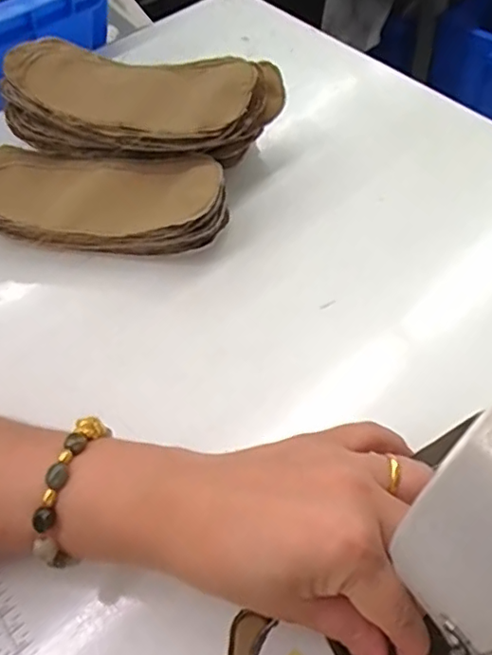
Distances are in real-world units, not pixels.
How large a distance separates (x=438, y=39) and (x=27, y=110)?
93.9cm

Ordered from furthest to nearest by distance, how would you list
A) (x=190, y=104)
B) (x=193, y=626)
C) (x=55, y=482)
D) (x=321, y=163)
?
1. (x=321, y=163)
2. (x=190, y=104)
3. (x=193, y=626)
4. (x=55, y=482)

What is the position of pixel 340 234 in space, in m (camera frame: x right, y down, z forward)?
(0.073, -0.072, 0.438)

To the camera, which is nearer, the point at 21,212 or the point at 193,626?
the point at 193,626

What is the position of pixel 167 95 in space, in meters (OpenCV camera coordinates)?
(-0.061, -0.180, 0.434)

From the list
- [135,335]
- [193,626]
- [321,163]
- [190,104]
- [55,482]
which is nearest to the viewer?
[55,482]

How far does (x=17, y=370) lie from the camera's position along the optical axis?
0.364m

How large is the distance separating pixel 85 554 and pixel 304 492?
0.323ft

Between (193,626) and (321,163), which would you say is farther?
(321,163)

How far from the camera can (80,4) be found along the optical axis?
53.6 cm

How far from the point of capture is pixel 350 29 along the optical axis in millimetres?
1224

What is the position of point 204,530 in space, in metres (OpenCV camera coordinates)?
(-0.017, 0.085, 0.240)

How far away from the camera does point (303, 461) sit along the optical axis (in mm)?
261

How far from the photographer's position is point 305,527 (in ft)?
0.761

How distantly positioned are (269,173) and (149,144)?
0.103m

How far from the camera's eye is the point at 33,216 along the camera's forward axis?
0.403 m

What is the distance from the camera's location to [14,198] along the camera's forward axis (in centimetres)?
42.2

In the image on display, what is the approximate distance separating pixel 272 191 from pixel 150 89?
125 millimetres

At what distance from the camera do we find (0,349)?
0.376 meters

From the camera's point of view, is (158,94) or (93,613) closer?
(93,613)

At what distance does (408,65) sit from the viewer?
119.3 centimetres

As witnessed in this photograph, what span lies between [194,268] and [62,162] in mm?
142

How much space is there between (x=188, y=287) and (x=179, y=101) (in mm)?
146
